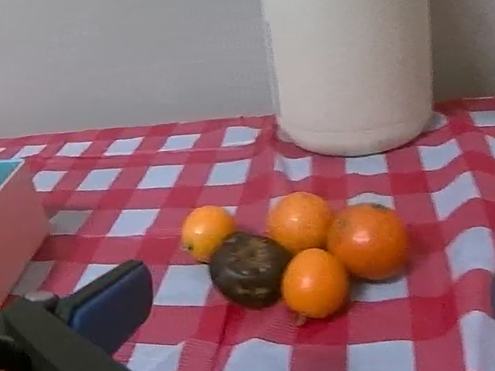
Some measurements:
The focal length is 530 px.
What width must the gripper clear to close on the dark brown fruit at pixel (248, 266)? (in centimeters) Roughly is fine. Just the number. 4
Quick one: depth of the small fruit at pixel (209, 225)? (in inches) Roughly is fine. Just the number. 11
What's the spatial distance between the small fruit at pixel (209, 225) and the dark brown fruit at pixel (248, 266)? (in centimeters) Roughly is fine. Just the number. 4
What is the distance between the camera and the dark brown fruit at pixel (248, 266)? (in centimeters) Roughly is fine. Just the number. 25
